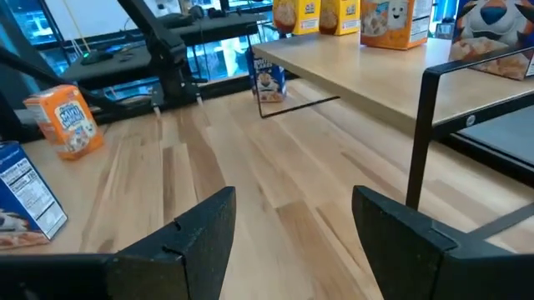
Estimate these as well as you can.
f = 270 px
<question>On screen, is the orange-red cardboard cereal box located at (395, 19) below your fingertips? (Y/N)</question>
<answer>N</answer>
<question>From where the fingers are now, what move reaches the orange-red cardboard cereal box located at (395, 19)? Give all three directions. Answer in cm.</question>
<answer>Right 13.4 centimeters / up 8.9 centimeters / forward 25.4 centimeters</answer>
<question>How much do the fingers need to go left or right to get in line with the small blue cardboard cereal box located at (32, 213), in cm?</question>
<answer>Left 28.8 centimeters</answer>
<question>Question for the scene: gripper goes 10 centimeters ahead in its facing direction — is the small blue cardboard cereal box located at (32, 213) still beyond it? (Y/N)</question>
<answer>Y</answer>
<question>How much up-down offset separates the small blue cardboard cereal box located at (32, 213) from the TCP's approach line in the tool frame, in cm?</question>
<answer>Down 12.2 centimeters</answer>
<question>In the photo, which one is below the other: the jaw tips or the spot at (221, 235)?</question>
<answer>The spot at (221, 235)</answer>
